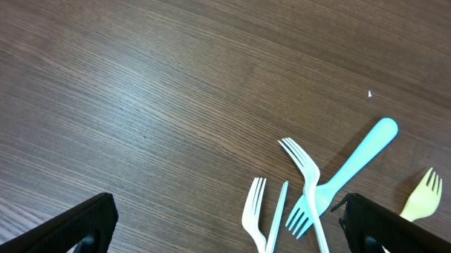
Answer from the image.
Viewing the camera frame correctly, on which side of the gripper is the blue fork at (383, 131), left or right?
right

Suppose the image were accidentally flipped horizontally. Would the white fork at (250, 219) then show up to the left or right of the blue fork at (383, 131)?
right

